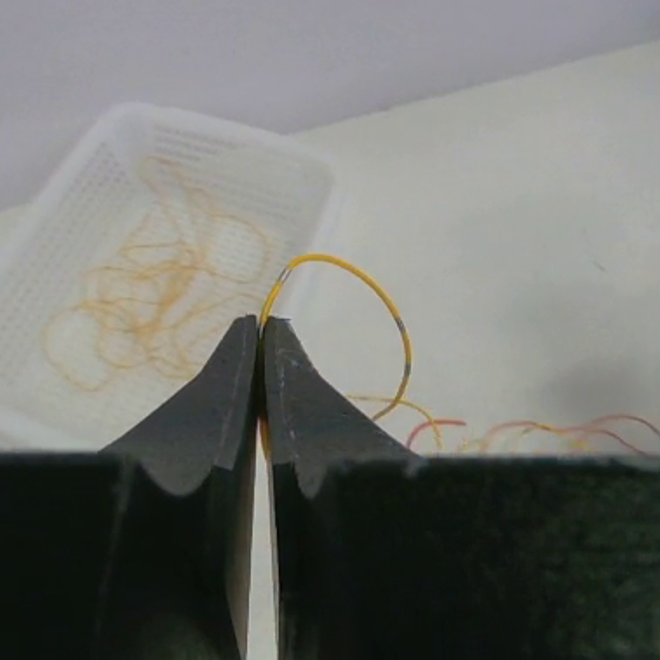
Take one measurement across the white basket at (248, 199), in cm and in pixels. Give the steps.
Actual size ~ 35.4 cm
Edge pixels: (7, 433), (254, 129)
Size in the image = sqrt((254 - 7)**2 + (433 - 129)**2) = 392 px
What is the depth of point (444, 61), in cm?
80.3
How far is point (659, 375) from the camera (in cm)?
61.7
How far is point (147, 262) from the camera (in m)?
0.714
